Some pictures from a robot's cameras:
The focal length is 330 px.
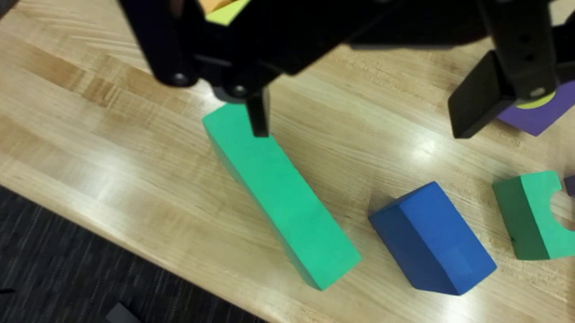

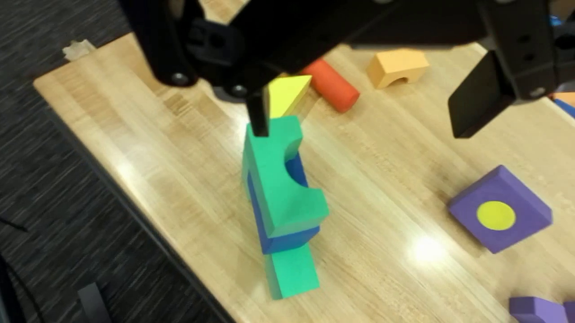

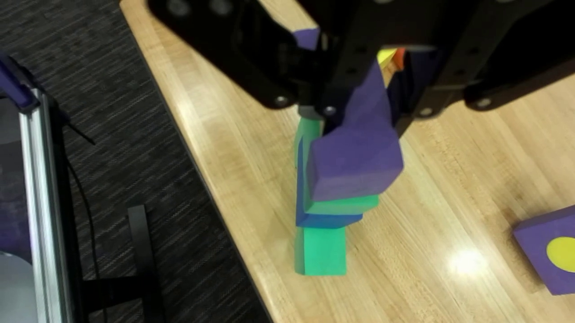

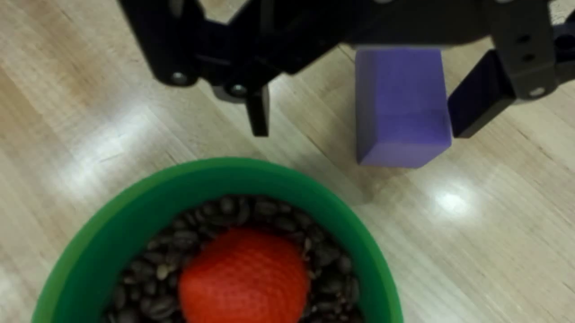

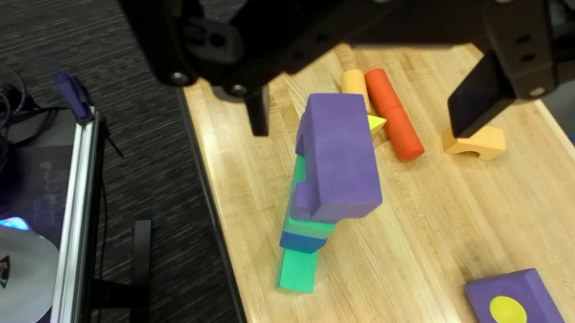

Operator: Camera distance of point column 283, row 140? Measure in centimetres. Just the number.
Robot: 41.4
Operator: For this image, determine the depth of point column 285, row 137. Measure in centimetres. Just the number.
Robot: 41.6
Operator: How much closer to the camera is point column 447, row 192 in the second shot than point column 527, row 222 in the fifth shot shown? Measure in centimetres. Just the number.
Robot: 6.4
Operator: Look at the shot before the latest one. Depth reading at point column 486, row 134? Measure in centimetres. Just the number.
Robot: 22.1
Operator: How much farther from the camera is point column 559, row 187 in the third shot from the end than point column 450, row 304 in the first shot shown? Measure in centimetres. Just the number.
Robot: 6.3
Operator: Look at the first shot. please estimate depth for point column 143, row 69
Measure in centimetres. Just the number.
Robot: 30.8
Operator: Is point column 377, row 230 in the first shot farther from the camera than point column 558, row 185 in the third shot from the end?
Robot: No.
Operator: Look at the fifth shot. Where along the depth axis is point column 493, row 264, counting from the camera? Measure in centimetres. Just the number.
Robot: 37.7
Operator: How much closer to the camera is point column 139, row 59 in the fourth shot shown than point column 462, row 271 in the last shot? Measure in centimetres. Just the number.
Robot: 14.4
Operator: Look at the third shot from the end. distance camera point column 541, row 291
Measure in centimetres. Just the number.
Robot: 30.4
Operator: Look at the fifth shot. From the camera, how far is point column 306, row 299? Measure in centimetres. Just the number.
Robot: 34.1
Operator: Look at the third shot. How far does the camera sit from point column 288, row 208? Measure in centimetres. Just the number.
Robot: 31.5
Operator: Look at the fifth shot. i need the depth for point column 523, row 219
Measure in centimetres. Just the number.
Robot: 39.9
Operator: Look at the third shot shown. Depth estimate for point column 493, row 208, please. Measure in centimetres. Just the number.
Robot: 32.4
